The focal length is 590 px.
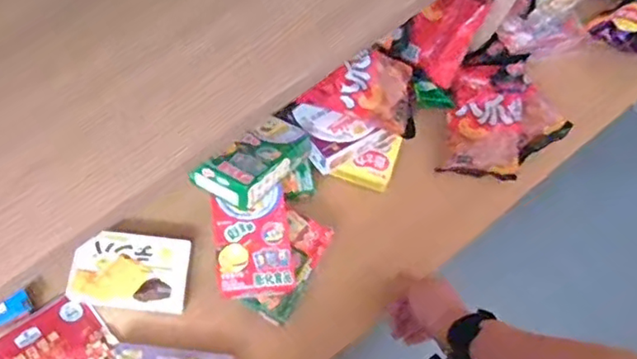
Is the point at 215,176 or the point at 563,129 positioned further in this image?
the point at 563,129

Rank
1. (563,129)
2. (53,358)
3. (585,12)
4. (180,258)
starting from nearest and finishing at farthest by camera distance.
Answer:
1. (53,358)
2. (180,258)
3. (563,129)
4. (585,12)

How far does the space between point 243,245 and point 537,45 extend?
573 mm

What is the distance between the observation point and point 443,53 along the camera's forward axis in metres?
0.813

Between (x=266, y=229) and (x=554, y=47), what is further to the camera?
(x=554, y=47)

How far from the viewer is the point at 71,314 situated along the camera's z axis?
2.331 ft

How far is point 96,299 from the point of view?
71.6 cm

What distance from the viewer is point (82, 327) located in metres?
0.706

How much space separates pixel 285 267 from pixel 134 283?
19.2 centimetres

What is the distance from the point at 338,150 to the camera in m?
0.776

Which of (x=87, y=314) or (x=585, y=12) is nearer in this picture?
(x=87, y=314)

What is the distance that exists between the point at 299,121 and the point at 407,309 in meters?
0.278

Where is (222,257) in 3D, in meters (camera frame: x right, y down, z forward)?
(-0.117, 0.095, 0.703)

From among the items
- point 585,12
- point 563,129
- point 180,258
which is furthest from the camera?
point 585,12

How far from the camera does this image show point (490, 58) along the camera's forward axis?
3.061 ft

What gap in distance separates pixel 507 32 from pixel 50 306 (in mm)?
770

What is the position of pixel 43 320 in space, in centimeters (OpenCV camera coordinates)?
(-34.3, 17.6, 69.4)

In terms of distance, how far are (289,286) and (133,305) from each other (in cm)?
20.1

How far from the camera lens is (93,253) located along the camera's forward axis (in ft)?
2.380

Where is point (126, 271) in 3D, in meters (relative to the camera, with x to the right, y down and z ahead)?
(-0.243, 0.117, 0.722)

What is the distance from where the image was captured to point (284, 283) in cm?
69.9

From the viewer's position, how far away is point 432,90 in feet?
2.801

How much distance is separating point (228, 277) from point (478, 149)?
40.5 centimetres
